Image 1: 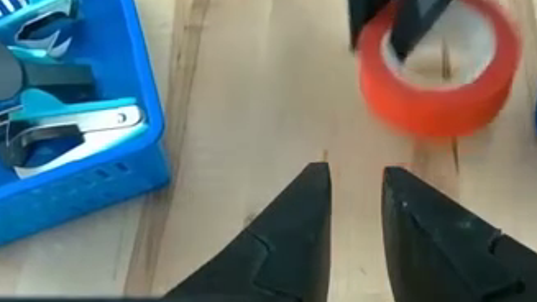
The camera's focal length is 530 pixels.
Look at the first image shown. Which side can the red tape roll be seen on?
Right.
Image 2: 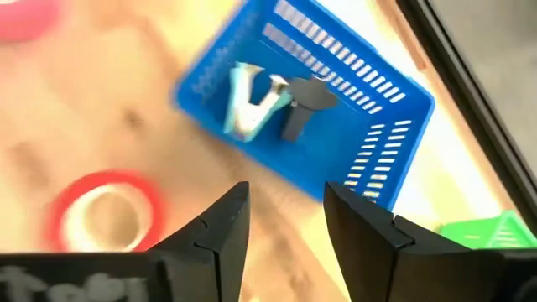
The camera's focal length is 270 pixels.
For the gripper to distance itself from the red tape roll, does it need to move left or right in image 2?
Right.
